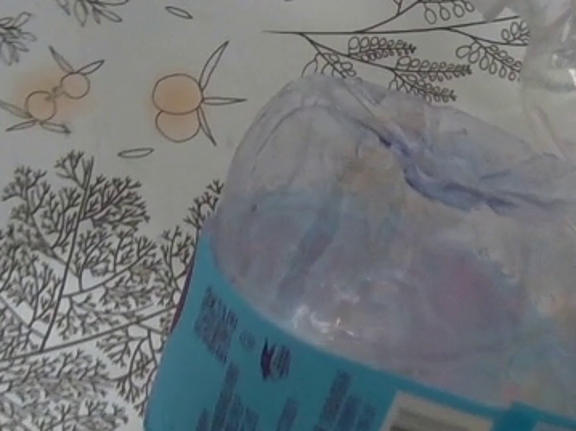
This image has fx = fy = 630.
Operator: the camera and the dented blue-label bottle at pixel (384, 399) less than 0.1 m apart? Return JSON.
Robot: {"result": true}
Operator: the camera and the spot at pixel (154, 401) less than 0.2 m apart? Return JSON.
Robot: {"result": true}
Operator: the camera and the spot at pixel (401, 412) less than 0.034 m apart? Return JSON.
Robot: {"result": false}
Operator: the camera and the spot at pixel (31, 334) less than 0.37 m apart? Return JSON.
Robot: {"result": true}
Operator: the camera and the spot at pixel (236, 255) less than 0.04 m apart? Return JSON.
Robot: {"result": false}
